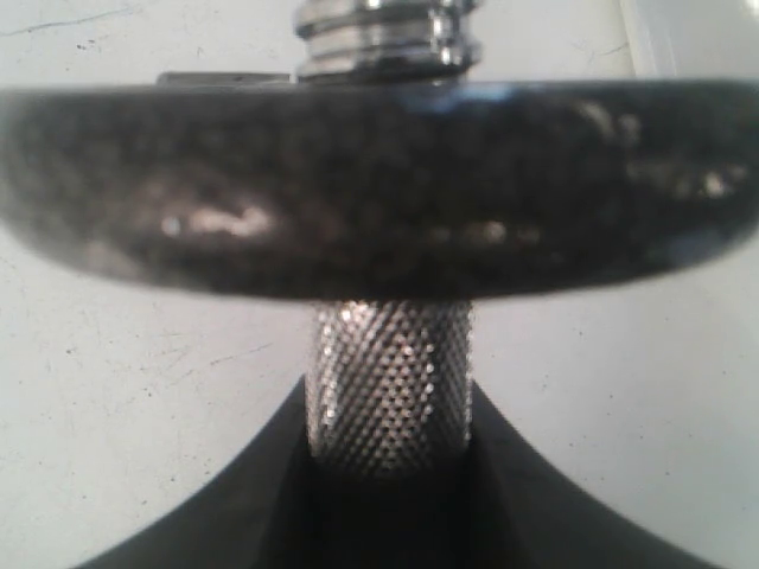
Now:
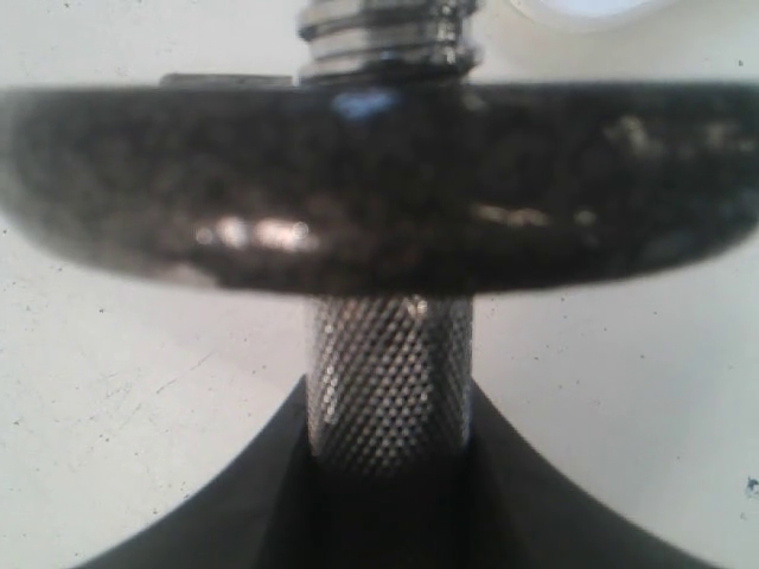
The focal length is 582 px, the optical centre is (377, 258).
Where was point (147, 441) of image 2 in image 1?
[187, 408]
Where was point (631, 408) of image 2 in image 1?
[644, 519]
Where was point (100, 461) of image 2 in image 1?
[136, 413]
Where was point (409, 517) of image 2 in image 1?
moved
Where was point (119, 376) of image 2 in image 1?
[180, 337]
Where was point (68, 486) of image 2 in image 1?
[98, 428]
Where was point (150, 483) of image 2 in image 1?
[177, 449]
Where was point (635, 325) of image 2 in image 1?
[669, 442]
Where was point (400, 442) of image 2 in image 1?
moved
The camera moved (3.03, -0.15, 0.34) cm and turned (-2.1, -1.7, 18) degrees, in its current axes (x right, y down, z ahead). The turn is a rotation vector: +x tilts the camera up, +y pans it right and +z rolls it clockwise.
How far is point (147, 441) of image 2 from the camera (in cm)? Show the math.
Same point in image 1: (187, 408)
Lens distortion: small
Corrected for the turn = (187, 408) rotated by (2.1, 1.7, -18) degrees = (259, 432)
Disparity in x = 259 - 147 = 112 px
Pixels from centre = 259 - 377 = -118 px
Depth = (focal length * move right - pixels from centre * move ahead) / disparity = (582 * 3.03 - (-118) * 0.34) / 112 = (1763.46 - (-40.12)) / 112 = 1803.58 / 112 = 16.1 cm
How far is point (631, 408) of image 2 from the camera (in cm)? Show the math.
Same point in image 1: (644, 519)
Lens distortion: small
Corrected for the turn = (644, 519) rotated by (2.1, 1.7, -18) degrees = (726, 400)
Disparity in x = 726 - 631 = 95 px
Pixels from centre = 726 - 377 = 349 px
Depth = (focal length * move right - pixels from centre * move ahead) / disparity = (582 * 3.03 - 349 * 0.34) / 95 = (1763.46 - 118.66) / 95 = 1644.8 / 95 = 17.3 cm
